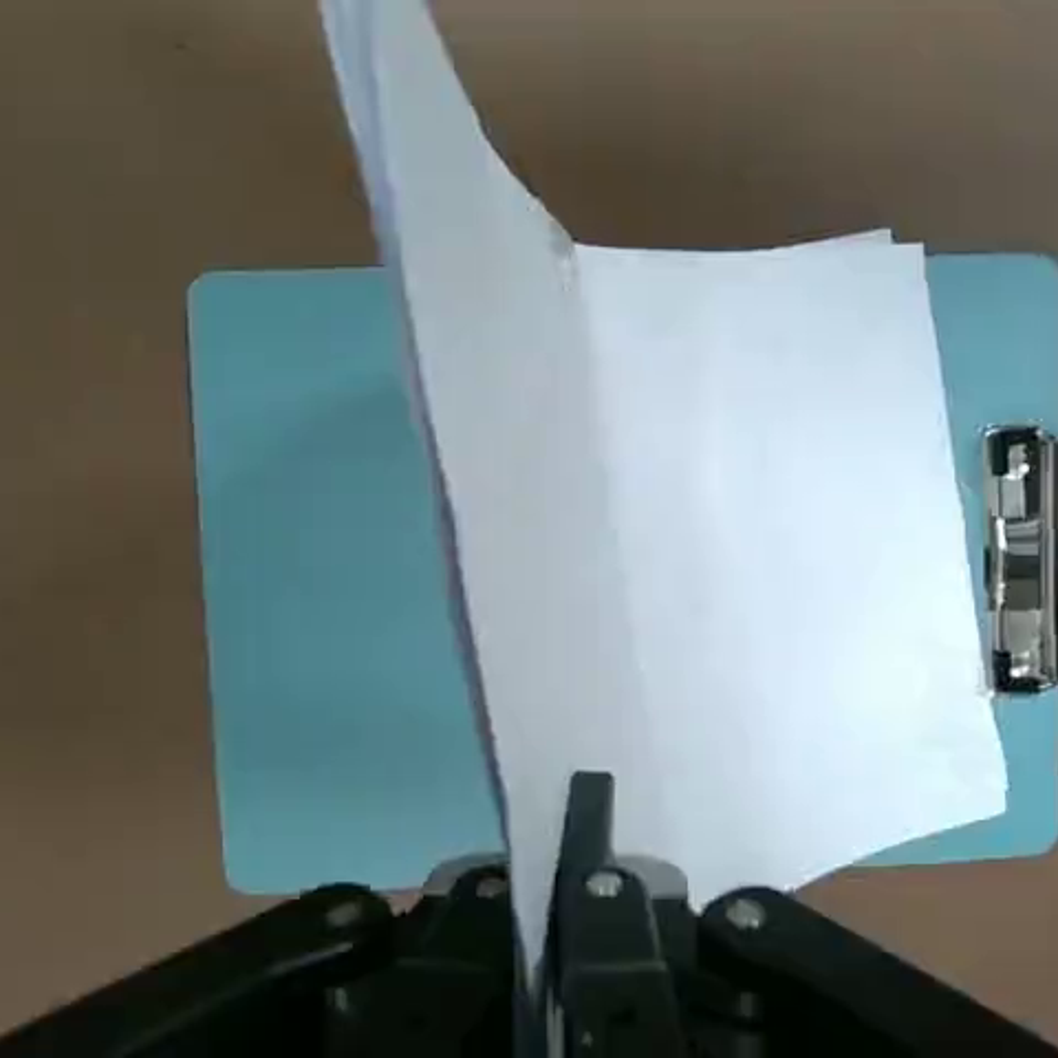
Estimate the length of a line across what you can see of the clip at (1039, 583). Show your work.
Physical size ≈ 9.5 cm
Edges: (1039, 428), (1039, 691)
Size in the image = 691 - 428 = 263 px
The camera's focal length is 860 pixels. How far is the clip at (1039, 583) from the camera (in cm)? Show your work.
Distance from the camera = focal length * physical size / size in the image = 860 * 9.5 / 263 = 31.1 cm
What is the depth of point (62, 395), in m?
0.29
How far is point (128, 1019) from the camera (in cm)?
8.4
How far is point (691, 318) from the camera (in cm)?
29.2
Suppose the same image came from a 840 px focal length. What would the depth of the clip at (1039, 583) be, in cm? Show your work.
Distance from the camera = focal length * physical size / size in the image = 840 * 9.5 / 263 = 30.3 cm
